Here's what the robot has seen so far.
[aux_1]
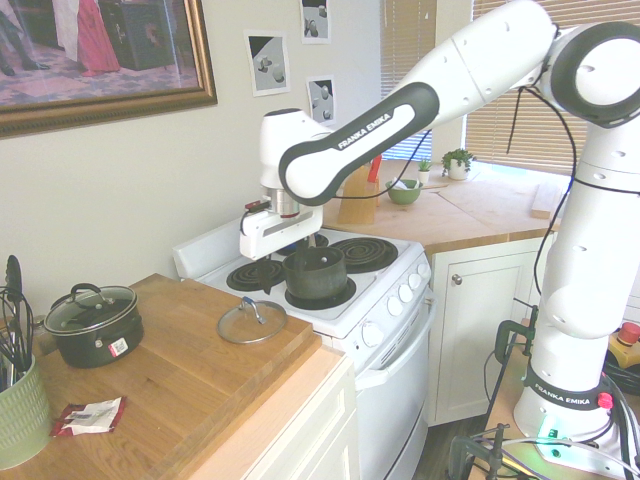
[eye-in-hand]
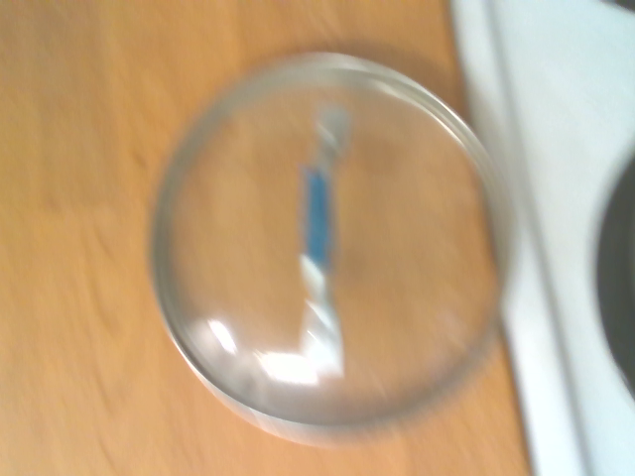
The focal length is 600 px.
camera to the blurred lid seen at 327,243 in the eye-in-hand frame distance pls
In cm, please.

27.3

